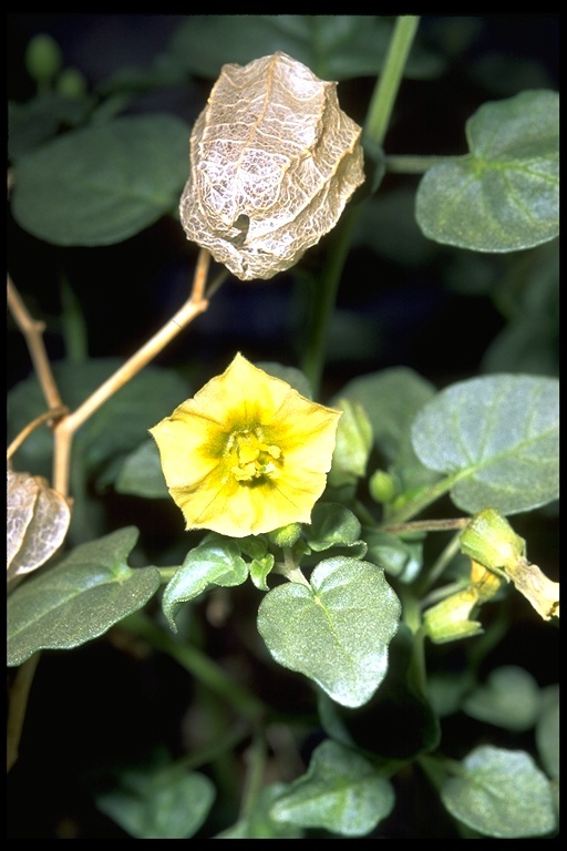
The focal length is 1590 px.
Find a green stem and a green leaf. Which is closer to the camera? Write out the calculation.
Green stem: pixel (348, 218), depth ≈ 20.2 cm
Green leaf: pixel (297, 41), depth ≈ 24.5 cm
Depths: 20.2 < 24.5
Closer to the camera: green stem
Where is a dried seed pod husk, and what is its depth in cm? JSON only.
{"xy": [268, 165], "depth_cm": 17.4}
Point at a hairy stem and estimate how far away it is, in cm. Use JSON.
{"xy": [126, 372], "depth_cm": 18.8}
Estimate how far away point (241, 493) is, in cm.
17.3
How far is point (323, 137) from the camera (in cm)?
17.6
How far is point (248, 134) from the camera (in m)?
0.17
